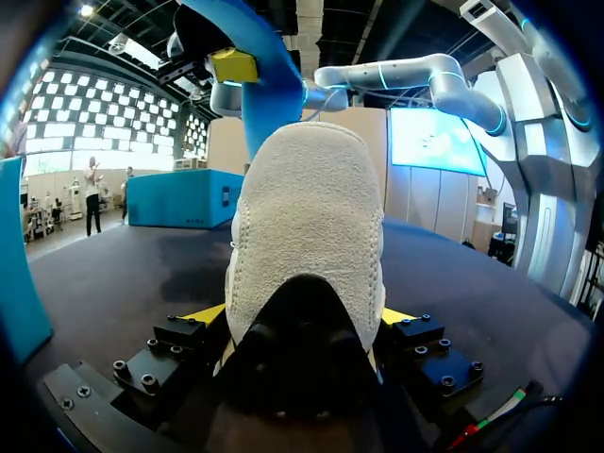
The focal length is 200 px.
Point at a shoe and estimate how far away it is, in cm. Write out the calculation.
Location: (309, 216)
Edges: (231, 230), (382, 238)
Size in pixels = √((382 − 231)² + (238 − 230)²) = 151 px
True size ≈ 6.9 cm
Distance = focal length × true size ÷ size in pixels = 200 × 6.9 ÷ 151 = 9.1 cm
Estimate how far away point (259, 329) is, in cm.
6.5
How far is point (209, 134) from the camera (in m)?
2.388
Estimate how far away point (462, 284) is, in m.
0.194
